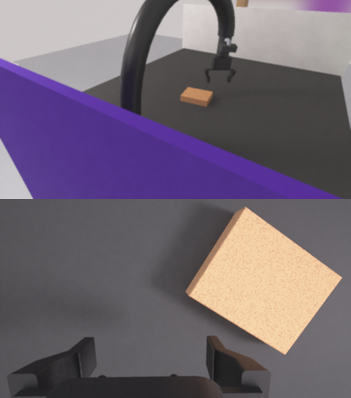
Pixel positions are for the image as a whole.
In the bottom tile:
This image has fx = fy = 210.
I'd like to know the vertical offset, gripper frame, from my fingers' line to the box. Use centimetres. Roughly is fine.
up 5 cm
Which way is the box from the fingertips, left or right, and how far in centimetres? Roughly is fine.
right 9 cm
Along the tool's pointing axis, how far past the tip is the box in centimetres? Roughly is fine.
approx. 3 cm
